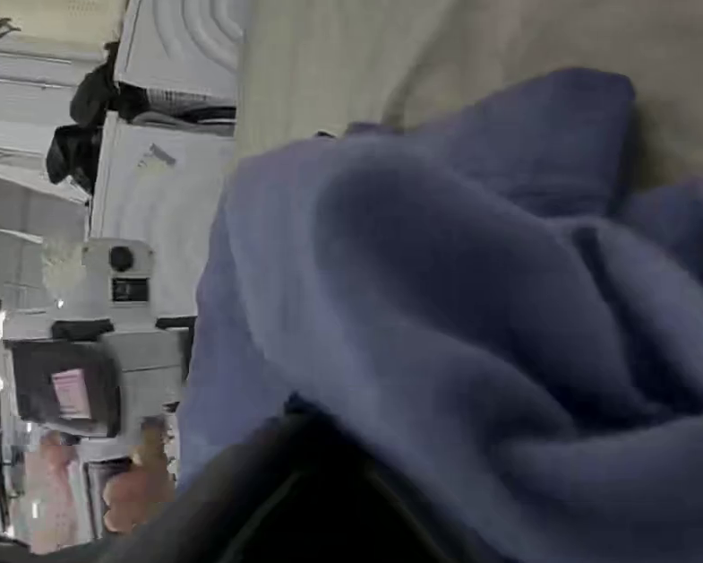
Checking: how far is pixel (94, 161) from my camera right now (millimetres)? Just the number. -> 1183
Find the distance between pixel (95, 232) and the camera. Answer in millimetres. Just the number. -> 1147
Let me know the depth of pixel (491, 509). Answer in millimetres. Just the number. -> 69
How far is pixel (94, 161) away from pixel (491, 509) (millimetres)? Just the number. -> 1347
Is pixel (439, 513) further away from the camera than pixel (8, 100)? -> no
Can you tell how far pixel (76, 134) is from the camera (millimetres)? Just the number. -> 1166
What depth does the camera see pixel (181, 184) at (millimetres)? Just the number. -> 1199
